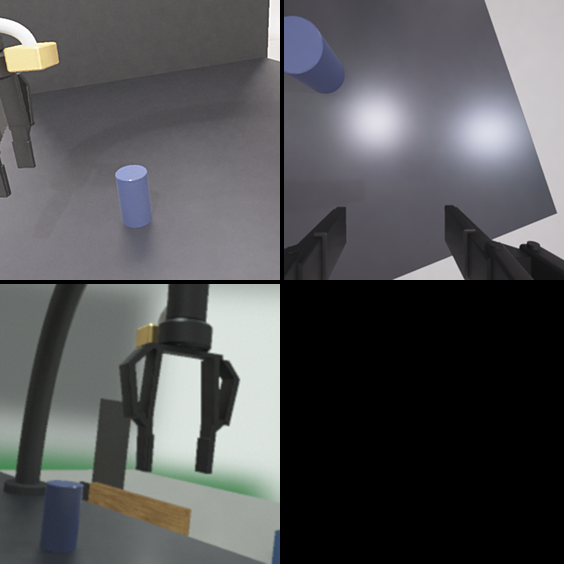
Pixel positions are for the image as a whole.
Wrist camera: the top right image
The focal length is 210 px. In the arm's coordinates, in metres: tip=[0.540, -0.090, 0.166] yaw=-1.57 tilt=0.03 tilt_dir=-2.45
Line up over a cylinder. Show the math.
Cylinder: at (303, 54)
Spot straight below the gripper: (393, 182)
Gap right in the image ≈ -0.072 m
Gap up in the image ≈ 0.123 m
Image right, in the arm's axes = (cos(yaw), sin(yaw)) = (cos(-1.57), sin(-1.57)) = (0.001, -1.000)
Image up, in the arm's axes = (-sin(yaw), cos(yaw)) = (1.000, 0.001)
Move = gap right * image right + gap up * image up = -0.072 * (0.001, -1.000) + 0.123 * (1.000, 0.001) = (0.123, 0.072) m
New position = tip + move = (0.540, -0.090) + (0.123, 0.072) = (0.663, -0.018) m
Distance to move = sqrt(0.123^2 + 0.072^2) = 0.143 m
Lined up before moving (within 0.02 m)? 0.143 >= 0.02, so no
